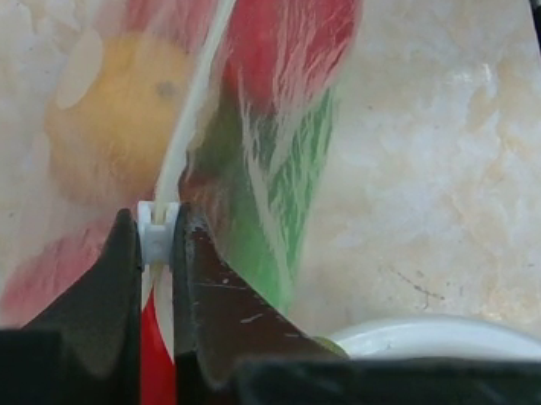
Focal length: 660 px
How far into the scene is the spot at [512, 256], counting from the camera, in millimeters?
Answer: 400
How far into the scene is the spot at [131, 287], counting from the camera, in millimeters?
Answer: 98
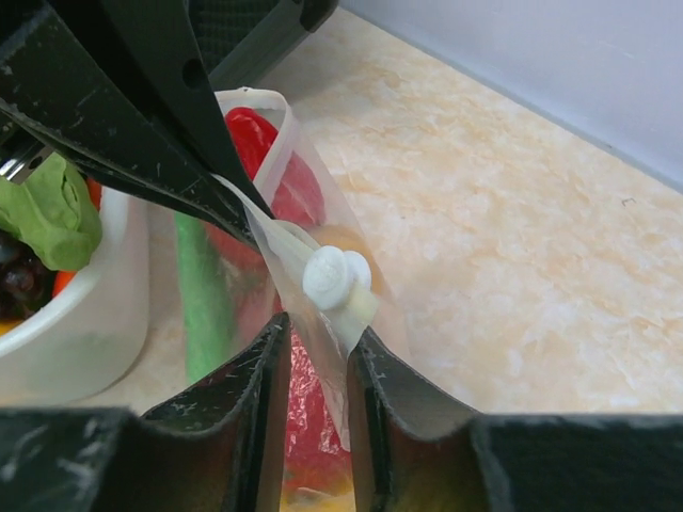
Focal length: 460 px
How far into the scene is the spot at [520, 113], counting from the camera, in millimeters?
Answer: 581
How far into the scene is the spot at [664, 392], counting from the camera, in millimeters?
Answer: 381
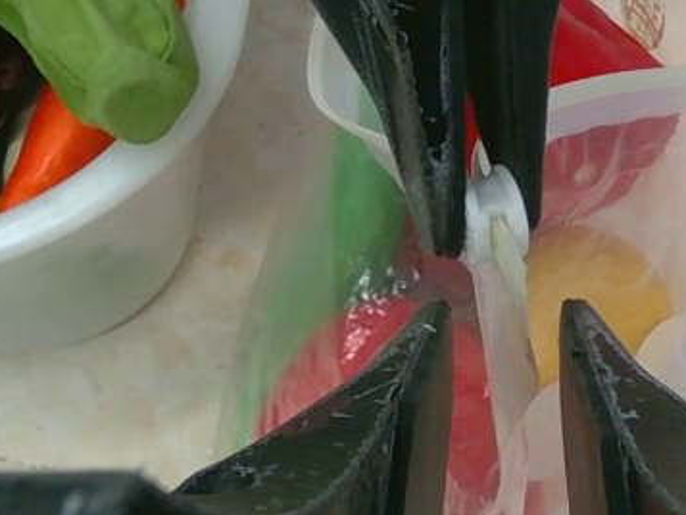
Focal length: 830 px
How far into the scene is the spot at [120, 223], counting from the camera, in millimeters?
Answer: 296
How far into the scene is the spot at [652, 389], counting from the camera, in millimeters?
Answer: 100
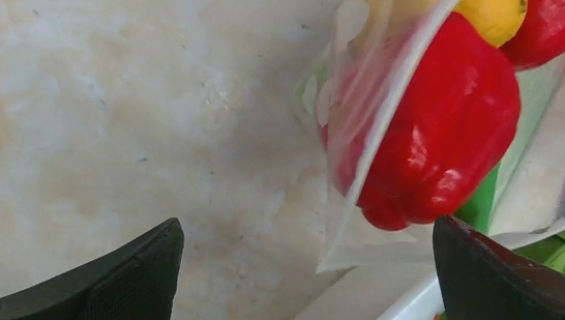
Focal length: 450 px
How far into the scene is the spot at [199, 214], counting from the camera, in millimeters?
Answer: 309
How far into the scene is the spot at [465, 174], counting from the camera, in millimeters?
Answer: 158
